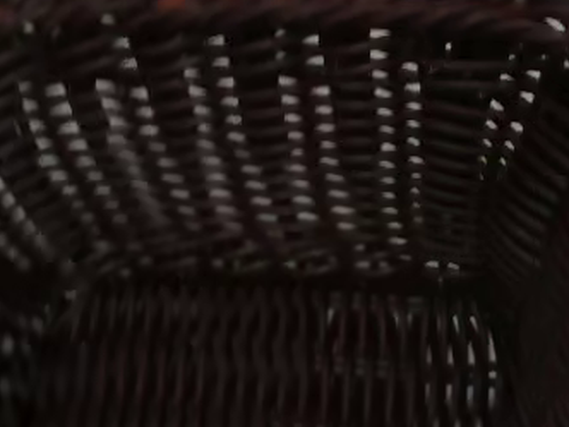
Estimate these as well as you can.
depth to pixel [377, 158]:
0.34 metres
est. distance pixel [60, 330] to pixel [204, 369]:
0.05 metres
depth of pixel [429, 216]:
0.35 metres
